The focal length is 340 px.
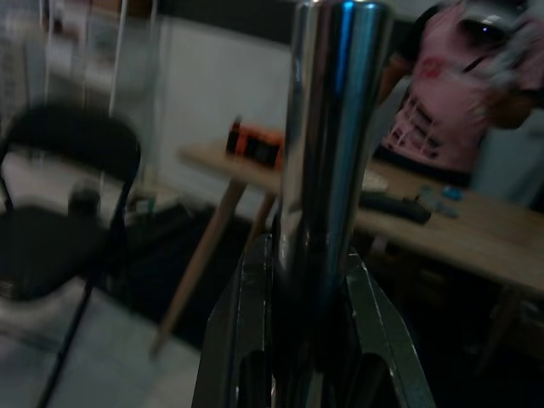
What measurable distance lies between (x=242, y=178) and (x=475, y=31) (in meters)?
0.810

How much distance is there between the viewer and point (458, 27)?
3.185 ft

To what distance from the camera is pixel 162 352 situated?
1.032 m

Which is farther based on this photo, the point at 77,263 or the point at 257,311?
the point at 77,263

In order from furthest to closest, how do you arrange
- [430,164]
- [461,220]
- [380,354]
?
[430,164] → [461,220] → [380,354]

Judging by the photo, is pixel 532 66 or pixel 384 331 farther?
pixel 532 66

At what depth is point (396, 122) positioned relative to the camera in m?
1.184

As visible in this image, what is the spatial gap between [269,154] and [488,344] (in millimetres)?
1033

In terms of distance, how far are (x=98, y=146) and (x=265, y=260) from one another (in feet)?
3.088

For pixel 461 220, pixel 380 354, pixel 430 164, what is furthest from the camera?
pixel 430 164

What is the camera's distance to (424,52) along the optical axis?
105.2 centimetres

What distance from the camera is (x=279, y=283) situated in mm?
75

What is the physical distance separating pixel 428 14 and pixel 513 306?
3.158ft

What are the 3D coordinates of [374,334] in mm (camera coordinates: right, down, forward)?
(20, 25, 64)

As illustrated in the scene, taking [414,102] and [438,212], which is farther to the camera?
[414,102]

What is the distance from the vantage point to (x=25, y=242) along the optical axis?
0.834m

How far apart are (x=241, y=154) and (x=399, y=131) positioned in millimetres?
620

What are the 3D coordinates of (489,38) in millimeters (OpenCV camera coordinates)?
(623, -467, 943)

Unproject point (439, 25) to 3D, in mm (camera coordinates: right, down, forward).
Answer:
(516, -540, 1008)

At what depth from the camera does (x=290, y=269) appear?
0.072 m

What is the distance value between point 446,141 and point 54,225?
1.178 metres

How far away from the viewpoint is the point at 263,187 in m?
0.730

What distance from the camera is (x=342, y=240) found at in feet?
0.227
